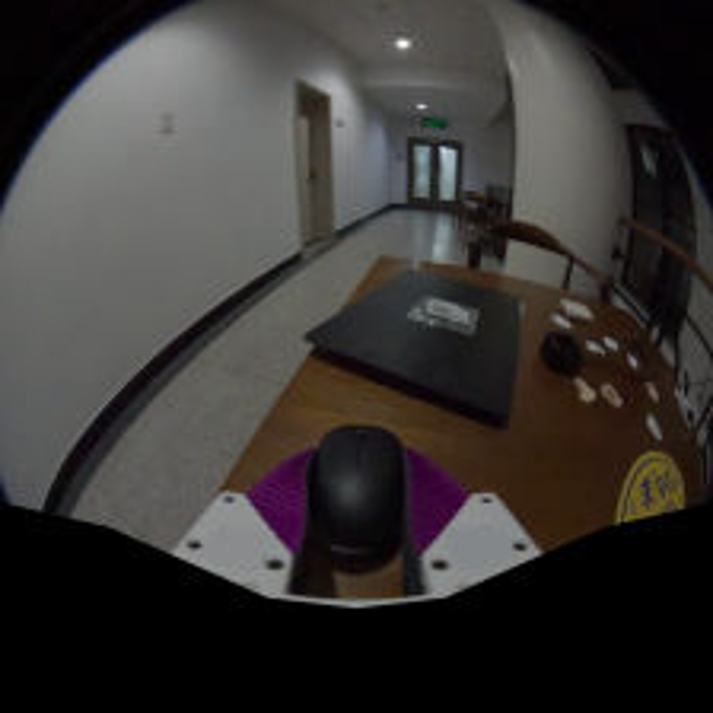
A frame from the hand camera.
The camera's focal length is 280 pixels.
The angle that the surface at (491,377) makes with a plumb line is 88 degrees.
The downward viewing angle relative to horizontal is 37 degrees.
